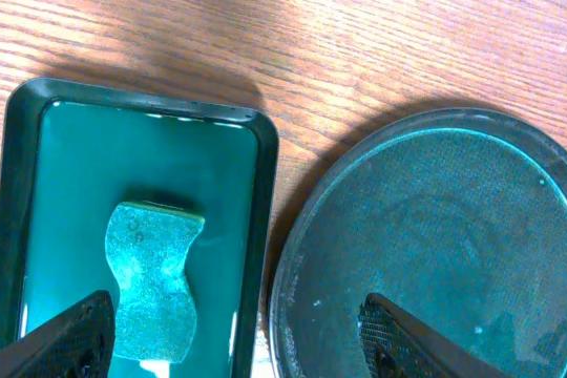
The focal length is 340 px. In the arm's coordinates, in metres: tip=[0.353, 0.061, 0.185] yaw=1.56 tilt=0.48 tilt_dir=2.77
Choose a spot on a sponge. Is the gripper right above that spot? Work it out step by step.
Sponge: at (152, 231)
Going straight down, the gripper lands at: (195, 232)
Error right in the picture: about -0.031 m
Error up in the picture: about 0.002 m
Picture right, in the arm's axes = (cos(yaw), sin(yaw)) = (cos(1.56), sin(1.56)) = (0.011, 1.000)
Picture up, in the arm's axes = (-sin(yaw), cos(yaw)) = (-1.000, 0.011)
Move = error right * picture right + error up * picture up = -0.031 * (0.011, 1.000) + 0.002 * (-1.000, 0.011) = (-0.002, -0.031) m
Goal = tip + move = (0.353, 0.061) + (-0.002, -0.031) = (0.351, 0.030) m
Length of the move = sqrt((-0.002)^2 + (-0.031)^2) = 0.031 m
Lined up (within 0.02 m)? 0.031 >= 0.02, so no
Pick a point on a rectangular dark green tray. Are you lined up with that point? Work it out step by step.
Rectangular dark green tray: at (42, 93)
Going straight down, the gripper lands at: (195, 232)
Error right in the picture: about -0.110 m
Error up in the picture: about 0.100 m
Picture right, in the arm's axes = (cos(yaw), sin(yaw)) = (cos(1.56), sin(1.56)) = (0.011, 1.000)
Picture up, in the arm's axes = (-sin(yaw), cos(yaw)) = (-1.000, 0.011)
Move = error right * picture right + error up * picture up = -0.110 * (0.011, 1.000) + 0.100 * (-1.000, 0.011) = (-0.101, -0.109) m
Goal = tip + move = (0.353, 0.061) + (-0.101, -0.109) = (0.252, -0.048) m
Length of the move = sqrt((-0.101)^2 + (-0.109)^2) = 0.149 m
Lined up (within 0.02 m)? 0.149 >= 0.02, so no
